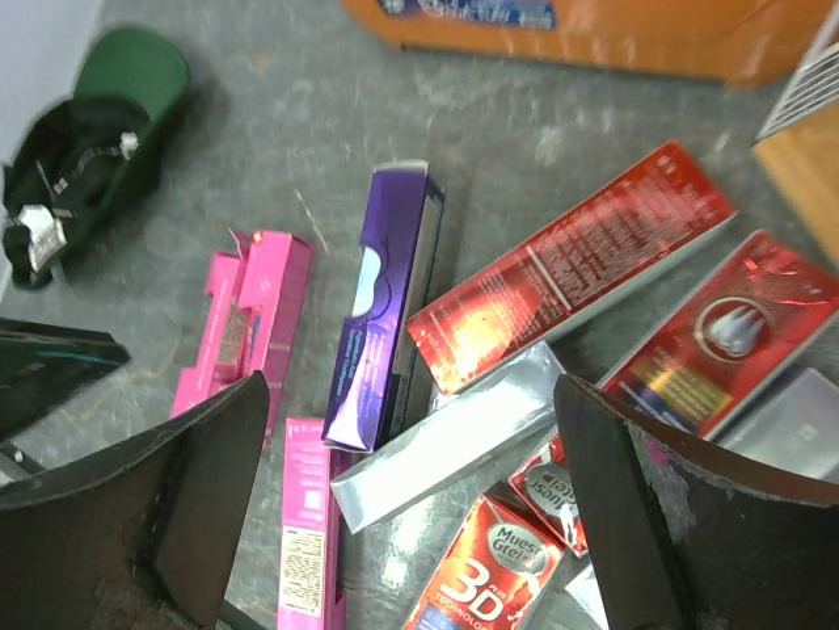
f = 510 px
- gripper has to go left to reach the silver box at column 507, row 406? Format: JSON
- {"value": false}
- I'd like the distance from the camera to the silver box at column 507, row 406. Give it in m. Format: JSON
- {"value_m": 0.299}
